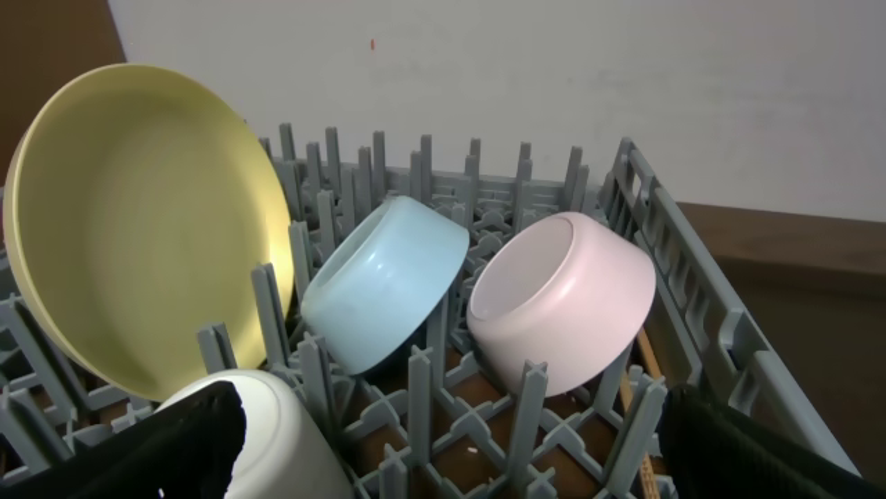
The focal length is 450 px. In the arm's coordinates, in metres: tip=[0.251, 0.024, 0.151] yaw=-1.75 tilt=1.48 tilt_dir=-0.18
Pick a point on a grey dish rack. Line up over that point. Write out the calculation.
Grey dish rack: at (715, 354)
Where the gripper would land: below the image
Error right in the image ≈ 0.151 m
Error up in the image ≈ 0.116 m
Image right, in the arm's axes = (cos(yaw), sin(yaw)) = (cos(-1.75), sin(-1.75)) = (-0.178, -0.984)
Image up, in the arm's axes = (-sin(yaw), cos(yaw)) = (0.984, -0.178)
Move = error right * image right + error up * image up = 0.151 * (-0.178, -0.984) + 0.116 * (0.984, -0.178) = (0.087, -0.169) m
Goal = tip + move = (0.251, 0.024) + (0.087, -0.169) = (0.338, -0.145) m
Length of the move = sqrt(0.087^2 + (-0.169)^2) = 0.190 m
Already lined up (within 0.02 m)? 0.190 >= 0.02, so no
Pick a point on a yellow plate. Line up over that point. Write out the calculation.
Yellow plate: at (146, 215)
Where the gripper would land: below the image
Error right in the image ≈ -0.164 m
Error up in the image ≈ 0.156 m
Image right, in the arm's axes = (cos(yaw), sin(yaw)) = (cos(-1.75), sin(-1.75)) = (-0.178, -0.984)
Image up, in the arm's axes = (-sin(yaw), cos(yaw)) = (0.984, -0.178)
Move = error right * image right + error up * image up = -0.164 * (-0.178, -0.984) + 0.156 * (0.984, -0.178) = (0.183, 0.134) m
Goal = tip + move = (0.251, 0.024) + (0.183, 0.134) = (0.434, 0.158) m
Length of the move = sqrt(0.183^2 + 0.134^2) = 0.227 m
Already lined up (within 0.02 m)? 0.227 >= 0.02, so no
